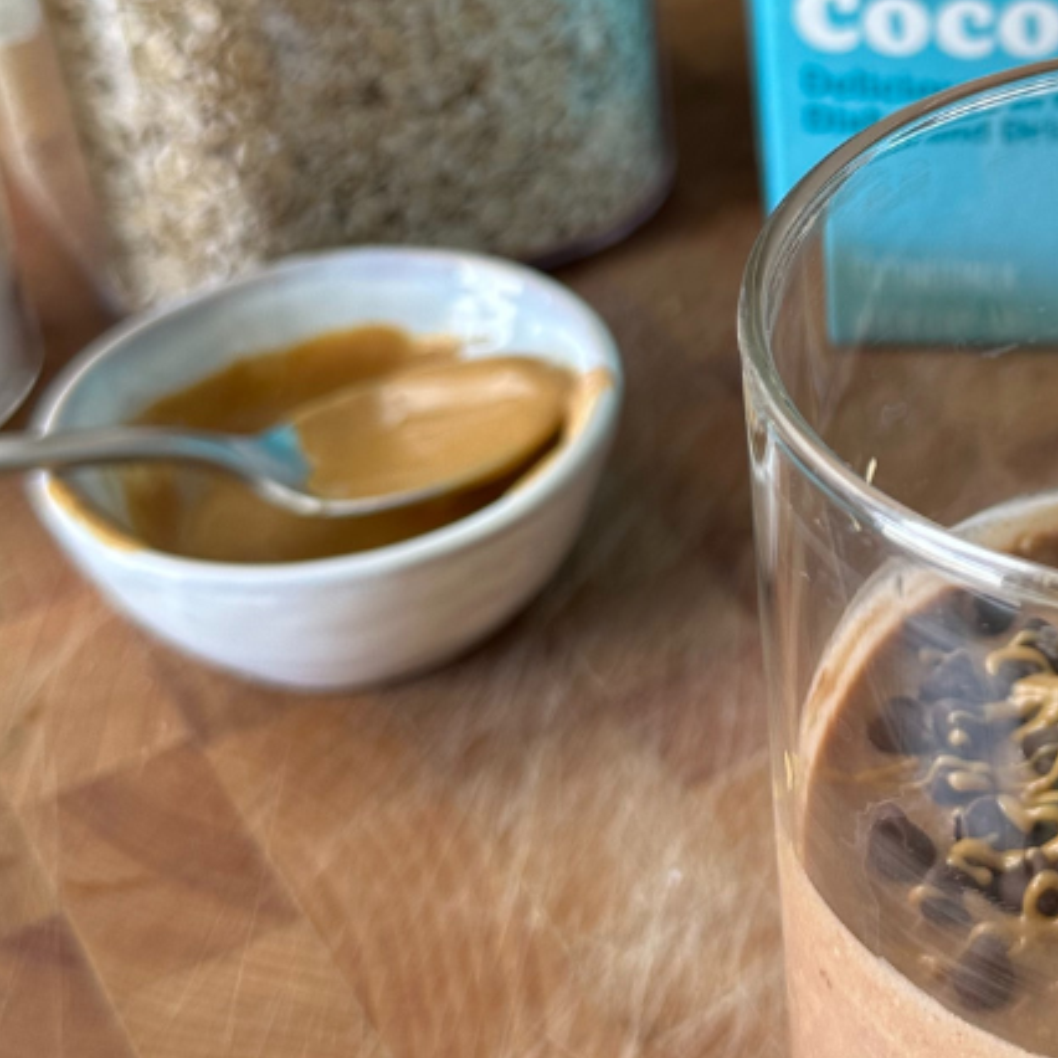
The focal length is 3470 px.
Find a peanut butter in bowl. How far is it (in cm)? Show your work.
Position in the image: (353, 443)
Opposite edges: (120, 497), (602, 383)
Size in pixels = sqrt((602 - 120)**2 + (497 - 383)**2) = 495 px
Actual size ~ 6.9 cm
Depth = focal length * actual size / size in pixels = 3470 * 6.9 / 495 = 48.4 cm
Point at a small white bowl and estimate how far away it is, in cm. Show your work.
Position in the image: (363, 584)
Opposite edges: (55, 540), (622, 396)
Size in pixels = sqrt((622 - 55)**2 + (540 - 396)**2) = 585 px
Actual size ~ 7.8 cm
Depth = focal length * actual size / size in pixels = 3470 * 7.8 / 585 = 46.3 cm
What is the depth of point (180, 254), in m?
0.519
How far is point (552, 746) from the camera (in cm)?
46.5
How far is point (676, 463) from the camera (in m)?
0.516
